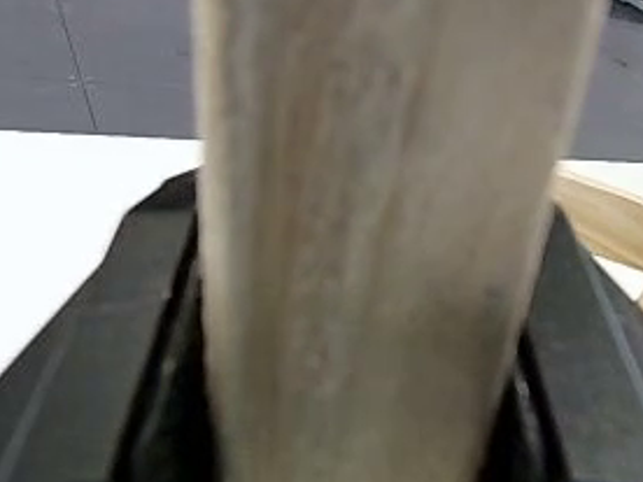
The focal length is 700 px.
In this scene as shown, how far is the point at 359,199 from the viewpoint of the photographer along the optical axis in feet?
0.182

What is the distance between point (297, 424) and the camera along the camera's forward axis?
6.5 centimetres

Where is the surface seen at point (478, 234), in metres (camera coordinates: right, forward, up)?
(0.013, 0.056, 0.001)

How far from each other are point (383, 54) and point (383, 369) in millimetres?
27

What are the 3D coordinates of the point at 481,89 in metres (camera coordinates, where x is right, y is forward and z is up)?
(0.012, 0.052, 0.011)

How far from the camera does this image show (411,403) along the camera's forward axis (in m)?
0.063

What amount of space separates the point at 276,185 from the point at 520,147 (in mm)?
19

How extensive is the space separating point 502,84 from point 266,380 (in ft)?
0.104

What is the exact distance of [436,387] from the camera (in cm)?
6.2

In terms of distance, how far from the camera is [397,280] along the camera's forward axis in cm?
5.8

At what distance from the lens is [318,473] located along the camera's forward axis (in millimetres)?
68

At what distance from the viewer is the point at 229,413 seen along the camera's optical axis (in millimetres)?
64

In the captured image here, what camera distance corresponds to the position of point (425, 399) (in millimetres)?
62

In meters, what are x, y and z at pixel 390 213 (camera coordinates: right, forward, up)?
(0.005, 0.056, 0.002)

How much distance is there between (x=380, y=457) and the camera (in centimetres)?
6.6
